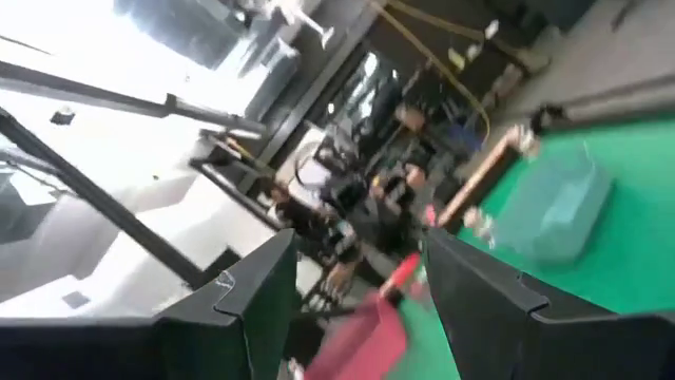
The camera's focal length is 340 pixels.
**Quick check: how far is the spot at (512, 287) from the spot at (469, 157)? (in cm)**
~465.5 cm

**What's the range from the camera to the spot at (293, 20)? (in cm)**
~415.4 cm

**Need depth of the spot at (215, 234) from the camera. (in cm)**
~420.4 cm

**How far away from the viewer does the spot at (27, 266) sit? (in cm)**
~302.5 cm

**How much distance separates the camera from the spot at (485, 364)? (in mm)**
~74 mm

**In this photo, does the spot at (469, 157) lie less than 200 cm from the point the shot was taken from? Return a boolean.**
false

